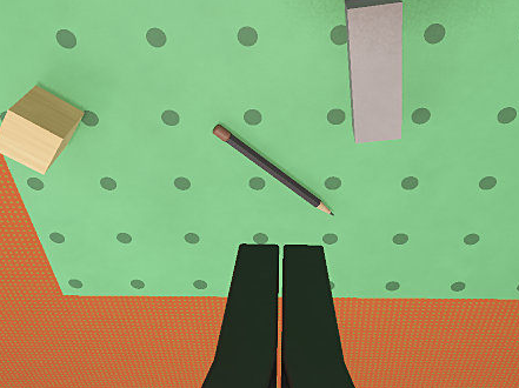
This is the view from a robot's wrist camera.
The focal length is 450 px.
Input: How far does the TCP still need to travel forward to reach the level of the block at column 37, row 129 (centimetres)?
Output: 16.7cm.
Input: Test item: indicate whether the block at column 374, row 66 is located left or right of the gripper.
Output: Right.
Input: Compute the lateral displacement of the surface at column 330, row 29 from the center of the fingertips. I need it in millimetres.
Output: 28mm right.
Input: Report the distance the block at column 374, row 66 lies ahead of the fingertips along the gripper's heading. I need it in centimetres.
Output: 18.0cm.
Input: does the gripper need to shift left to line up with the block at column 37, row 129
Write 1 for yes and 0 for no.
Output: 1
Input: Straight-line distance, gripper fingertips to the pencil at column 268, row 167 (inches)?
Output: 8.6in.
